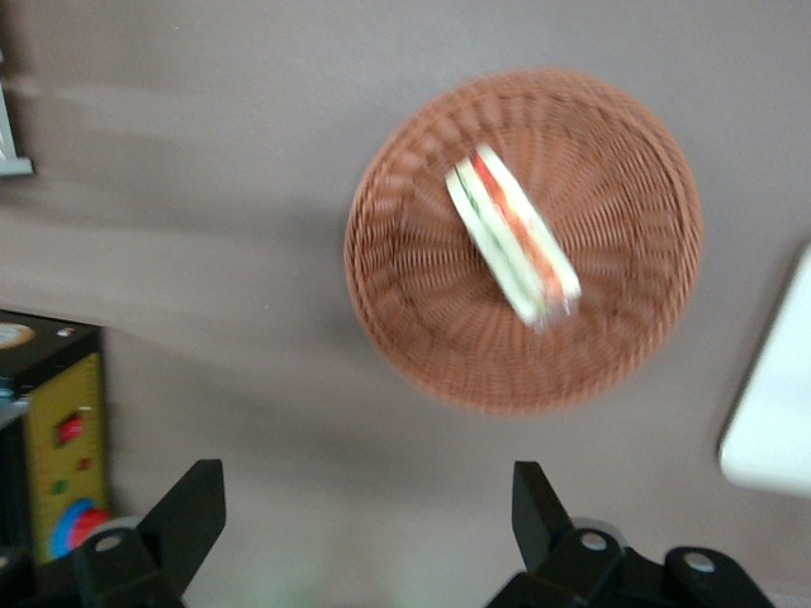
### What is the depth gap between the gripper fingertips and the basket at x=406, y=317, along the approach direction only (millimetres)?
308 millimetres or so.

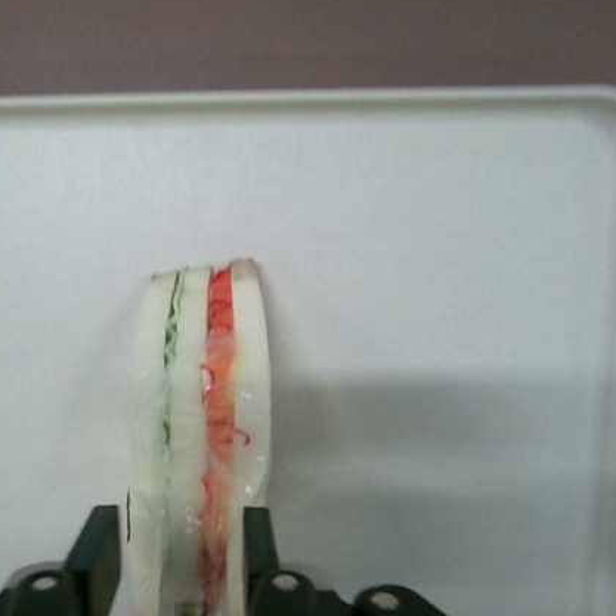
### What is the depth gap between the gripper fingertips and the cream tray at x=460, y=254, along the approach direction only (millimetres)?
93 millimetres or so.

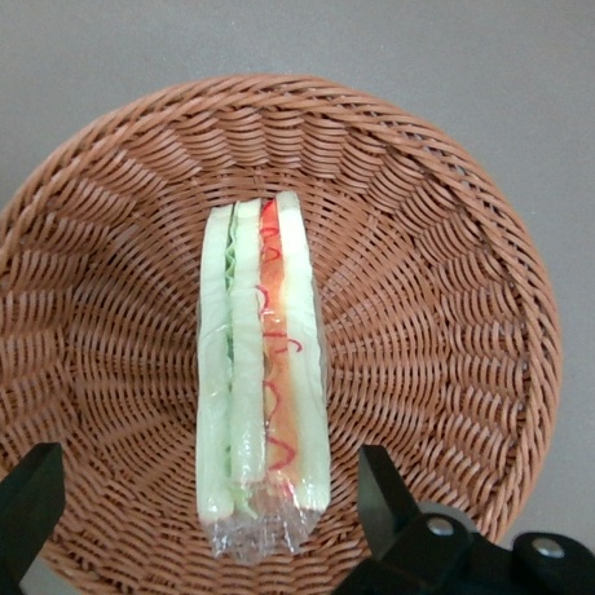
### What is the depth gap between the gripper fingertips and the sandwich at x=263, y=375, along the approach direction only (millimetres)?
29 millimetres or so.

